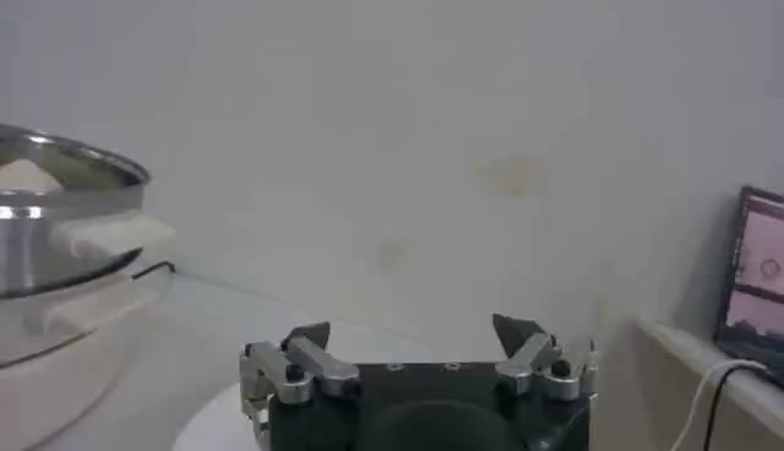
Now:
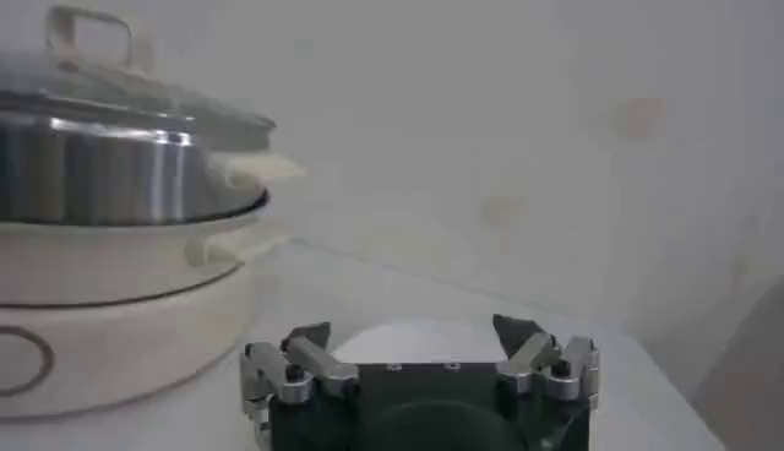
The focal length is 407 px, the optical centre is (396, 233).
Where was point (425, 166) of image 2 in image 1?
[324, 209]
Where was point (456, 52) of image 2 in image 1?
[355, 104]
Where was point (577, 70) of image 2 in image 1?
[463, 131]
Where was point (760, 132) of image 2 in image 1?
[611, 197]
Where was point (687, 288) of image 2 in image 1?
[557, 329]
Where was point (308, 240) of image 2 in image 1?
[204, 276]
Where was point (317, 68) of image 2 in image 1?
[219, 106]
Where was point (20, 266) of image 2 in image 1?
out of view
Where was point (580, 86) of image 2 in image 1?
[465, 145]
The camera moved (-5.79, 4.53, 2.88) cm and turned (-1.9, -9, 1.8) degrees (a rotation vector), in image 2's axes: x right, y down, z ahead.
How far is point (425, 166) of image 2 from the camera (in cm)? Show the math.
Match in image 1: (324, 209)
Lens distortion: small
Corrected for the turn = (324, 209) rotated by (1.9, 9, -1.8) degrees = (388, 197)
Disparity in x = 388 − 425 = -37 px
Pixels from centre = 388 − 396 = -8 px
Depth = (focal length × move right − pixels from centre × move ahead) / disparity = (407 × (-5.79) − (-8) × 2.88) / (-37) = (-2356.53 − (-23.04)) / (-37) = -2333.49 / (-37) = 63.1 cm
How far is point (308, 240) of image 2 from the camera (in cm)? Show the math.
Match in image 1: (204, 276)
Lens distortion: small
Corrected for the turn = (204, 276) rotated by (1.9, 9, -1.8) degrees = (279, 265)
Disparity in x = 279 − 308 = -29 px
Pixels from centre = 279 − 396 = -117 px
Depth = (focal length × move right − pixels from centre × move ahead) / disparity = (407 × (-5.79) − (-117) × 2.88) / (-29) = (-2356.53 − (-336.96)) / (-29) = -2019.57 / (-29) = 69.6 cm
